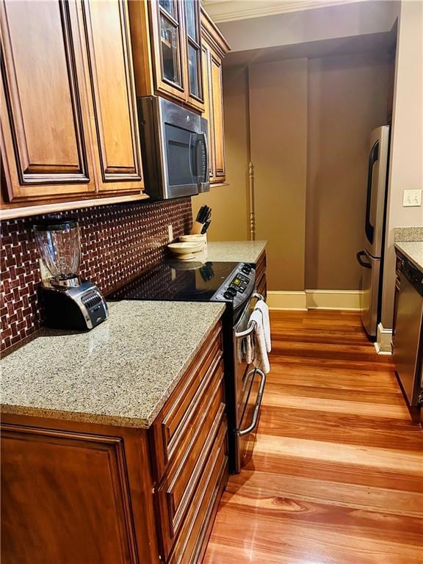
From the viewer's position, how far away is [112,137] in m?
1.32

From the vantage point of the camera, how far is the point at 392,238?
2.81 m

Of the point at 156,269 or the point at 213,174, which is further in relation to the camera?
the point at 213,174

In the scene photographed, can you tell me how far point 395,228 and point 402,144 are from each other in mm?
596

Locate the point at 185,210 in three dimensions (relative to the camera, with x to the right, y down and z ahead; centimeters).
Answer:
(-20, -56, 295)

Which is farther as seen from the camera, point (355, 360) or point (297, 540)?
point (355, 360)

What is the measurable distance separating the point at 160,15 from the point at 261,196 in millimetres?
2444

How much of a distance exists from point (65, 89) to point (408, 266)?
2.06 metres

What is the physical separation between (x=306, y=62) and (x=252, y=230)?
1.63 meters

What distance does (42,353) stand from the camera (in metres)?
1.13

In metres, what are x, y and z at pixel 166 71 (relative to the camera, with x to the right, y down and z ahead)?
(-0.20, -0.94, 1.68)

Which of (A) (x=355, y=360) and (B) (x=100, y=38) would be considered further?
(A) (x=355, y=360)

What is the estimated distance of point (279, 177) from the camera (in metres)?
3.80

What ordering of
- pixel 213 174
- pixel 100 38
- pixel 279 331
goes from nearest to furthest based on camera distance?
1. pixel 100 38
2. pixel 213 174
3. pixel 279 331

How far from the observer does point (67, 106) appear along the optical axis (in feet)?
3.48

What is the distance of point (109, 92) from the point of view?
1293 millimetres

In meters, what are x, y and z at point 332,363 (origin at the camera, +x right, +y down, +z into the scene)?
(0.93, 0.63, 2.89)

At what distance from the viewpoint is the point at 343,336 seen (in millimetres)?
3363

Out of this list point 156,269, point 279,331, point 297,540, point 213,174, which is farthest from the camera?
point 279,331

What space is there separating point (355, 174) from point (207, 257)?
208 centimetres

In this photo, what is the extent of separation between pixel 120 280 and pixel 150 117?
759 mm

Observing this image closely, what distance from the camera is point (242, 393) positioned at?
1.84m

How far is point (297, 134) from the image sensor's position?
12.1 feet
